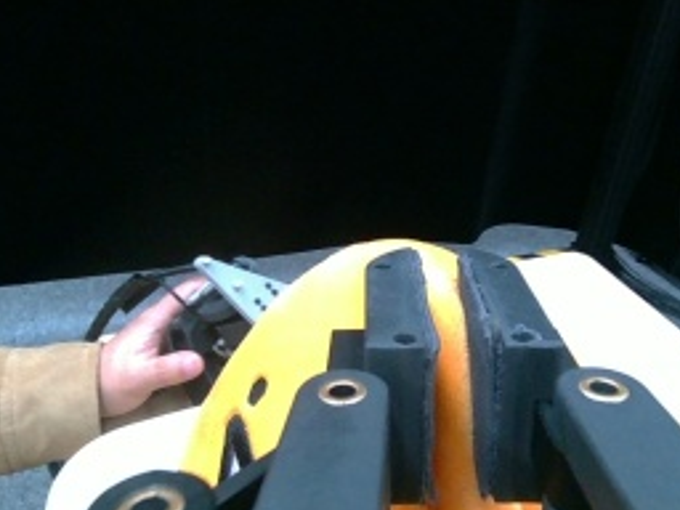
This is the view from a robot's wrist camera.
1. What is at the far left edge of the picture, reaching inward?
It is a person's hand and forearm in a tan sleeve.
2. Is pixel (245,35) more than 0.6 m from where the picture was taken? Write 1 for yes and 0 for no.
1
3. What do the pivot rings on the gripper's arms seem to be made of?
Brass-coloured metal
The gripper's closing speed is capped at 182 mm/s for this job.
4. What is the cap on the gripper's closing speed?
182 mm/s
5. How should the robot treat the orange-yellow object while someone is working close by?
Keep a steady, gentle grip on it and move slowly so it doesn't bump the person.
